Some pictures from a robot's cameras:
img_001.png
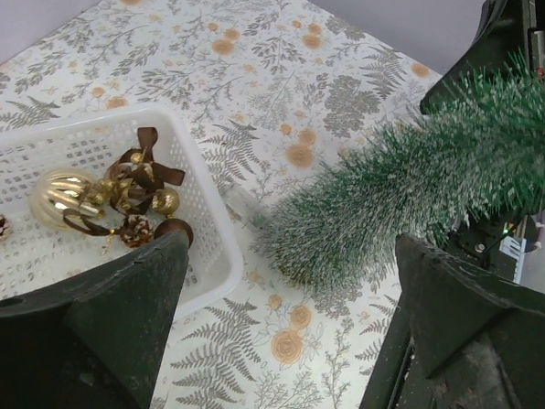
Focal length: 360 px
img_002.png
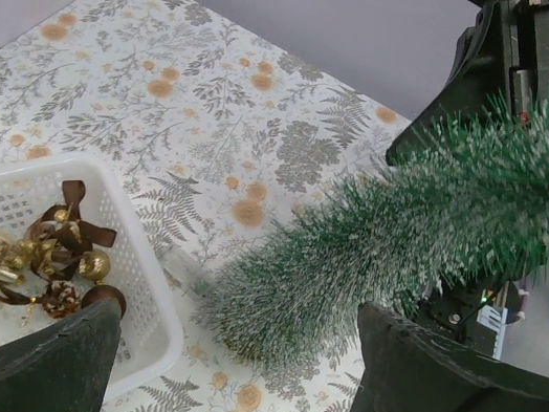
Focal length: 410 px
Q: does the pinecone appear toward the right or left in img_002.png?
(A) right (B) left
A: (B)
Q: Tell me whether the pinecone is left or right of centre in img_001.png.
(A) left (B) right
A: (A)
